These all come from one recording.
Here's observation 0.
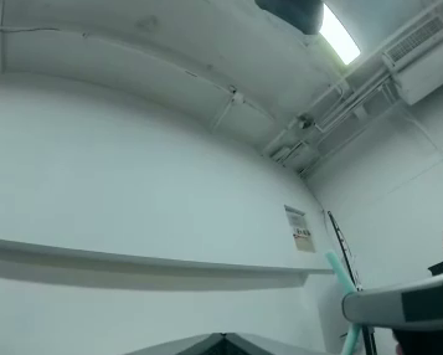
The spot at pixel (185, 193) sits 1.27 m from the camera.
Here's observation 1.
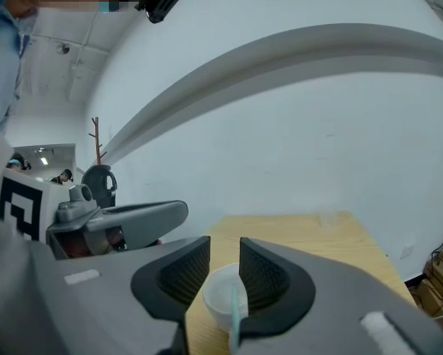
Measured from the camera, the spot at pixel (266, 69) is 0.45 m away.
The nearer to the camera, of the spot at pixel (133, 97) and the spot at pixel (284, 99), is the spot at pixel (284, 99).
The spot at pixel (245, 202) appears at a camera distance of 0.61 m.
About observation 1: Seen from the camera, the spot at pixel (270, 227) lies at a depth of 0.48 m.
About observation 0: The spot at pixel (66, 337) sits 0.48 m from the camera.
